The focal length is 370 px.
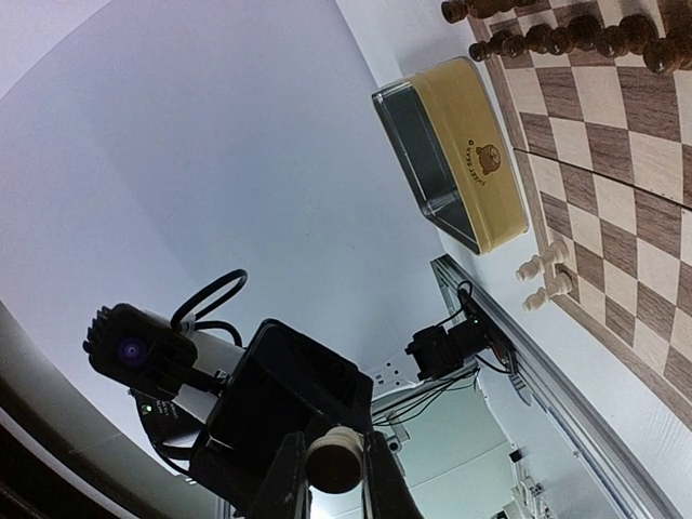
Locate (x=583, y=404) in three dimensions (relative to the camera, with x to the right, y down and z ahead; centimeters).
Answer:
(28.4, 16.8, 34.4)

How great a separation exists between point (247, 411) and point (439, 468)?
1.904 metres

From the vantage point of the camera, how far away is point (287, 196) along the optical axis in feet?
2.169

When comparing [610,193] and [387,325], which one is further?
[387,325]

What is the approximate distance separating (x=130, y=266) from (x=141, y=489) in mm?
1652

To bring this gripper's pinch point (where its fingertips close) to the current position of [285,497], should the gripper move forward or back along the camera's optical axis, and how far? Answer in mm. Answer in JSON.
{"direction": "back", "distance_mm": 31}

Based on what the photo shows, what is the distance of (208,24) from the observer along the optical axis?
1.701 feet

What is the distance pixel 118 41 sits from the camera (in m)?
0.499

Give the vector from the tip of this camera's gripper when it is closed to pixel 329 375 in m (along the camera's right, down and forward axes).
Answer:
(-0.004, 0.008, 0.094)

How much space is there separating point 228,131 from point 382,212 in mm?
319

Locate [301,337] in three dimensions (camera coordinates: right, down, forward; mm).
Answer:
(-19, 41, 191)

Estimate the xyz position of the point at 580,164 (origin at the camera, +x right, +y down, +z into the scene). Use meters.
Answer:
(0.136, -0.053, 0.175)

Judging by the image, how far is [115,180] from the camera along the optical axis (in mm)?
595

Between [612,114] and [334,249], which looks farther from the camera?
[334,249]

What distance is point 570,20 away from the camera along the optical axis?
122mm

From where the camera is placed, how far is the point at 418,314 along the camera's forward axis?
0.810m

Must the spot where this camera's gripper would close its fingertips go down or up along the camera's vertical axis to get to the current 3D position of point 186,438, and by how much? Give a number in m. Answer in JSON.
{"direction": "down", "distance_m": 0.079}

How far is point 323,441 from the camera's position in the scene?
85mm

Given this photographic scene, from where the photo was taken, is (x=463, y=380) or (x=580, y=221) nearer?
(x=580, y=221)

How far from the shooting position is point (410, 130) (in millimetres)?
450

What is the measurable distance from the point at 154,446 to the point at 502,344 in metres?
0.504

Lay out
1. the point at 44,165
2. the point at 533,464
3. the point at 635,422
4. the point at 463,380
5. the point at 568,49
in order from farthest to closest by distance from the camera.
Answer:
the point at 463,380 → the point at 533,464 → the point at 44,165 → the point at 635,422 → the point at 568,49

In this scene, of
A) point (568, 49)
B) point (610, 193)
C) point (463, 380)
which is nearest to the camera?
point (568, 49)

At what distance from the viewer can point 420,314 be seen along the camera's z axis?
0.810 metres

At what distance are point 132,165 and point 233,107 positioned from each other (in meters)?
0.214

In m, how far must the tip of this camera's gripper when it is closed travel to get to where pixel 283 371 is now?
0.071

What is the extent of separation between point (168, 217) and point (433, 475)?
1.791m
